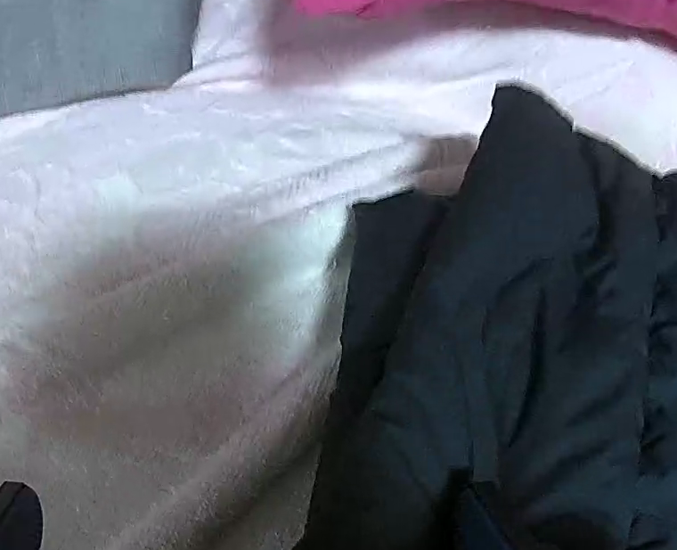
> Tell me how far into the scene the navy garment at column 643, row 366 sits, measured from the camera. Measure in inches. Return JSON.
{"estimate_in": 5.3}
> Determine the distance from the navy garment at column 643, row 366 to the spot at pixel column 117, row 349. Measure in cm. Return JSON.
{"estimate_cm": 16.7}
